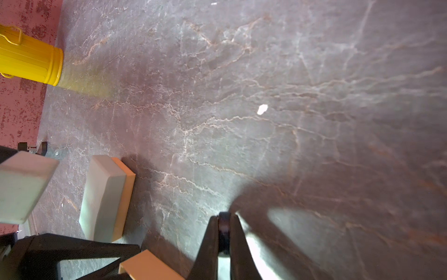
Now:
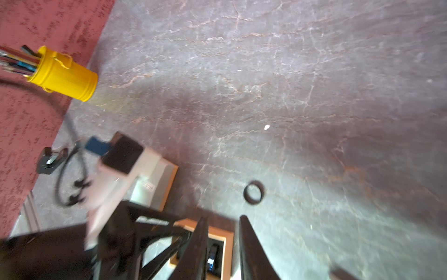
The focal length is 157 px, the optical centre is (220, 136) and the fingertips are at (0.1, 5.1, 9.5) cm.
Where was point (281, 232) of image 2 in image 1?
out of view
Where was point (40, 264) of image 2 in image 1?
out of view
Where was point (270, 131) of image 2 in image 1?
[269, 117]
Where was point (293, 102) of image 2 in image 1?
[319, 50]
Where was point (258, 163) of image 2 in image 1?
[245, 180]
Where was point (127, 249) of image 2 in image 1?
out of view
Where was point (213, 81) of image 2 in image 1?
[176, 34]
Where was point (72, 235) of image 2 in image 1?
out of view
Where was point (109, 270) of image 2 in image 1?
out of view
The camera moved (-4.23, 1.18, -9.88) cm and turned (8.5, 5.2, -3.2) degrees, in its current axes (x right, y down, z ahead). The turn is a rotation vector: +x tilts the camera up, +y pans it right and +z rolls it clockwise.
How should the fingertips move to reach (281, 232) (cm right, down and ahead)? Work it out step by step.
In image 1: out of view, so can't triangulate
Depth: about 17.2 cm
Right of the camera: about 6.7 cm
Down from the camera: about 9.8 cm
Offset = (right, down, depth) - fingertips = (6.7, 9.8, 17.2) - (0.1, 5.1, 9.5) = (6.6, 4.7, 7.7) cm
Between the fingers? no
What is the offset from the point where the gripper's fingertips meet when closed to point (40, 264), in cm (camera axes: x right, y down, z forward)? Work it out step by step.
In image 1: out of view, so can't triangulate
Depth: about 11.9 cm
Right of the camera: about -13.6 cm
Down from the camera: about 9.0 cm
Offset = (right, down, depth) - fingertips = (-13.6, 9.0, 11.9) - (0.1, 5.1, 9.5) = (-13.7, 3.9, 2.4) cm
Between the fingers? no
